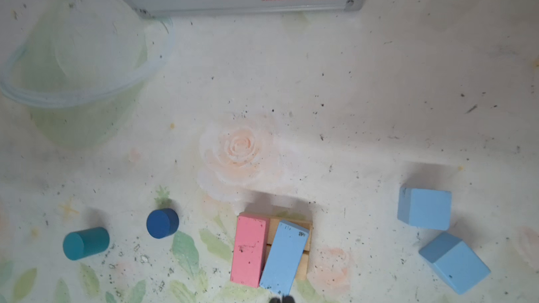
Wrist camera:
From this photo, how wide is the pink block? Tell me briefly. Looks like 3.0 cm.
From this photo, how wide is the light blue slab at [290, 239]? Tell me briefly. Looks like 2.8 cm.
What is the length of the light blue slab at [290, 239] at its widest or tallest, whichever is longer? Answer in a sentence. I'd guess 6.1 cm.
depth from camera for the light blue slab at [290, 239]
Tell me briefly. Around 20.3 cm.
